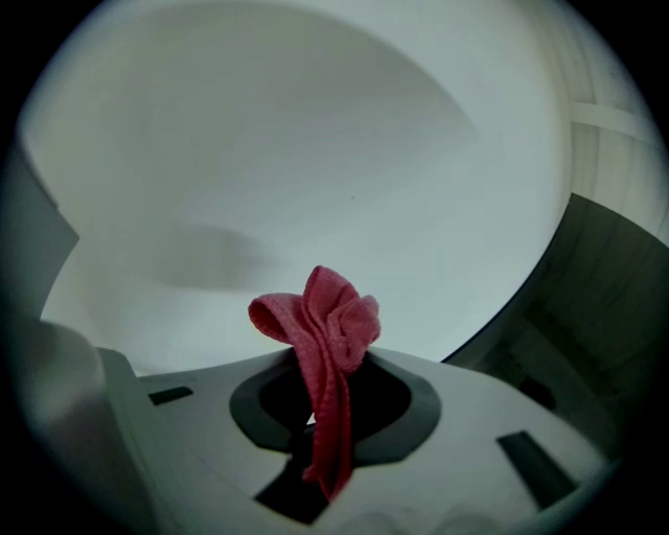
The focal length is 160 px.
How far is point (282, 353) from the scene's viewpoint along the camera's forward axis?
81 millimetres

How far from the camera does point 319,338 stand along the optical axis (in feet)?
0.267

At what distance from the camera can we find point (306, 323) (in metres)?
0.085

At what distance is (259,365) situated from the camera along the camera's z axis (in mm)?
64

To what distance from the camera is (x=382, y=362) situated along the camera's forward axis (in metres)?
0.074

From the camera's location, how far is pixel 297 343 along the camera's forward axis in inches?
3.02

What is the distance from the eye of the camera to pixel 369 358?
8.1 cm

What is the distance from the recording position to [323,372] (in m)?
0.075

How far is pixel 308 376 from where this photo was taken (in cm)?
7.1
